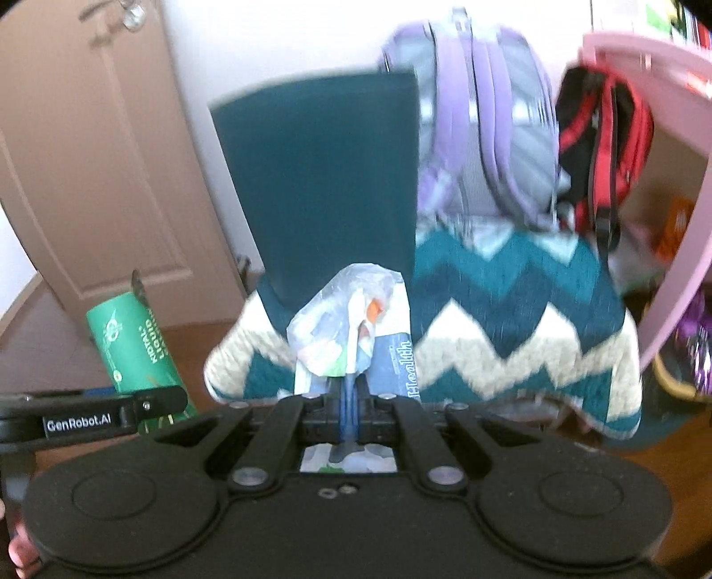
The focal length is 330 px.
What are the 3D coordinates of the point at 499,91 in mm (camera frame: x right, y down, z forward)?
(256, -366, 445)

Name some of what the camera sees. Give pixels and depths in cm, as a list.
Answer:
- blue-grey printed packet (394,361): 13.3 cm
- purple backpack (485,120): 47.8 cm
- teal chair (321,178): 29.8 cm
- door (89,156): 58.2 cm
- teal-and-white zigzag knit cover (512,321): 40.2 cm
- black-and-red backpack (600,147): 41.1 cm

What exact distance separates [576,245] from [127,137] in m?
0.98

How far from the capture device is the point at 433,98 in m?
0.50

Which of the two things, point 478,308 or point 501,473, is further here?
point 478,308

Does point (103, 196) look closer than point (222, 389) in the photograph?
No

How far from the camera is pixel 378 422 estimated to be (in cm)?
9.2

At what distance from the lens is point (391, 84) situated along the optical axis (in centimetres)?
23.3

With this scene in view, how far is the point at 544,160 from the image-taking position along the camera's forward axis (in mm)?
488

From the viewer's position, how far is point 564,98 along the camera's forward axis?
19.46 inches

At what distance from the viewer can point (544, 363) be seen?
414 millimetres

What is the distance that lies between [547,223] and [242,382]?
0.59m

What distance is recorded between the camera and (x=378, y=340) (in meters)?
0.14

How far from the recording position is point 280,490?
0.05 metres

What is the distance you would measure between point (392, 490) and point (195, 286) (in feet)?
3.21

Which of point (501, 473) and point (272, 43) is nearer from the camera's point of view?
point (501, 473)

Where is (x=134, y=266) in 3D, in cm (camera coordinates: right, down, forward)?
(-65.0, -11.1, 83.7)

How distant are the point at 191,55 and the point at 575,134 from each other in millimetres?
890
